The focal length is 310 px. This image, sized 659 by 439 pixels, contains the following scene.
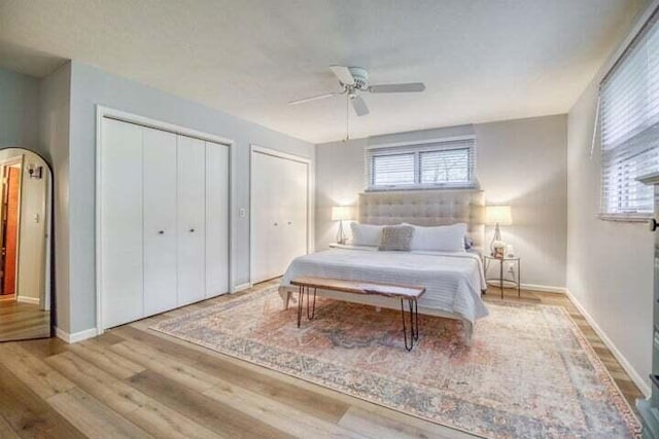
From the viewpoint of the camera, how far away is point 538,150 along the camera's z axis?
4422 mm

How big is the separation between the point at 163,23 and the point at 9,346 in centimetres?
300

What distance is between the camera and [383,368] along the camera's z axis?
231 cm

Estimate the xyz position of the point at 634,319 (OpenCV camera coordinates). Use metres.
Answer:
(2.13, 0.70, 2.17)

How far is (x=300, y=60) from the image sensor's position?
276 centimetres

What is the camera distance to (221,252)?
431 centimetres

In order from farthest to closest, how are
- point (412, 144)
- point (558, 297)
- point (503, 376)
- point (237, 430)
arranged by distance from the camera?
1. point (412, 144)
2. point (558, 297)
3. point (503, 376)
4. point (237, 430)

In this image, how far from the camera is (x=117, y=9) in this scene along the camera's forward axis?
2080mm

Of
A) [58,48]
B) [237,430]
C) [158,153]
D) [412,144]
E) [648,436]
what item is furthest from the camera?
[412,144]

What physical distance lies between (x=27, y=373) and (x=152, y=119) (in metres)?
2.50

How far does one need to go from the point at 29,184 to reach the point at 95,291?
3.97 feet

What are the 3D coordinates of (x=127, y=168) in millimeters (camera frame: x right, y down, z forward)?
(-2092, -532, 3225)

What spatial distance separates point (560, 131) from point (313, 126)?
350 centimetres

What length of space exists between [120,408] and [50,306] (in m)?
1.82

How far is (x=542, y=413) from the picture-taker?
1779mm

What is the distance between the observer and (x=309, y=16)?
84.4 inches

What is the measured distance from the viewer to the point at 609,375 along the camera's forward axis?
2.16 m

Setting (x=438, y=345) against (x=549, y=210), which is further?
(x=549, y=210)

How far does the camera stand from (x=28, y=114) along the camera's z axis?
311cm

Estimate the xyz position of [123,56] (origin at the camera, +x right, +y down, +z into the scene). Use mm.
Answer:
(-1793, -1422, 2709)

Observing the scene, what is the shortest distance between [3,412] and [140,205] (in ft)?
6.54

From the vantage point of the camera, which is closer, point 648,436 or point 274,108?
point 648,436

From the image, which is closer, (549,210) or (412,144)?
(549,210)
